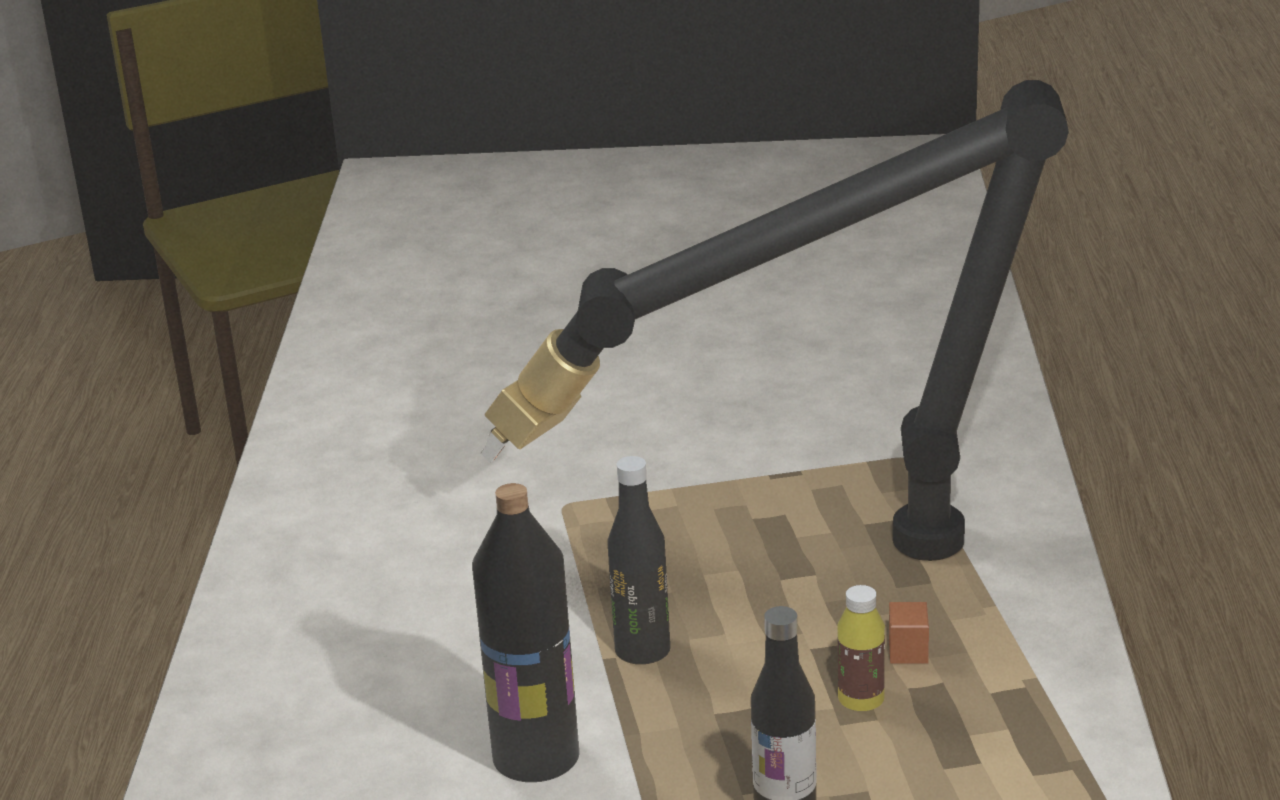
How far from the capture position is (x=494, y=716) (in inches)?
83.34

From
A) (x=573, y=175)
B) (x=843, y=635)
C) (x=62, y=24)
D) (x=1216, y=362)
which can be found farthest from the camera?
(x=62, y=24)

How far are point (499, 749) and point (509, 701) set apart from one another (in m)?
0.07

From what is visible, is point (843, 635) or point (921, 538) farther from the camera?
point (921, 538)

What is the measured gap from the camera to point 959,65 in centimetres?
346.0

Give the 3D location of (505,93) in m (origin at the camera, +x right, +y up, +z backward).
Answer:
(-0.217, 0.496, -3.496)

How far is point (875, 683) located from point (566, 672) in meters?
0.33

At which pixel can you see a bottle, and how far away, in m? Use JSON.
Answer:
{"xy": [637, 571], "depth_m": 2.237}

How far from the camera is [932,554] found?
2.43 metres

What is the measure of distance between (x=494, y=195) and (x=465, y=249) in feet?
0.65

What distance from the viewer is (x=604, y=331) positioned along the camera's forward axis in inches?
89.54

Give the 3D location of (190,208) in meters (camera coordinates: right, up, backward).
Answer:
(-0.833, 0.355, -4.005)

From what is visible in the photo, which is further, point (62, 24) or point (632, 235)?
point (62, 24)

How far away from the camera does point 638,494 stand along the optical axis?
7.253 ft

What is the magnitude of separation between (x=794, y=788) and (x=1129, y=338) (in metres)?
2.52

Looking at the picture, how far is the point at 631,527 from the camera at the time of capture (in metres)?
2.22

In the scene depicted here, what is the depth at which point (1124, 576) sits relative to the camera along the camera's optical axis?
361.6cm

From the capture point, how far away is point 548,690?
6.851ft
